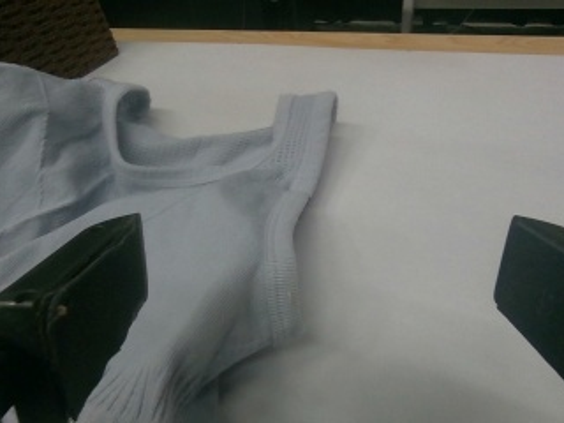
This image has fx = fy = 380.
Q: Where along the depth axis is the spot at pixel 510,78, counting from the camera, in cm?
A: ~32.2 centimeters
Q: depth check: the spot at pixel 219,23 vs the spot at pixel 519,97, which is farther
A: the spot at pixel 219,23
Q: What's the range from the camera to the spot at pixel 4,104, in cm?
A: ~25.0 centimeters
Q: Hey, which is nearer the camera, the spot at pixel 485,312 or the spot at pixel 395,41?
A: the spot at pixel 485,312
Q: Camera-to-spot at pixel 545,346 range, in cm?
A: ~7.8 centimeters
Q: If you stretched a string from the spot at pixel 510,78 straight to the spot at pixel 485,312, how long would it be, in cm?
A: ~23.8 centimeters
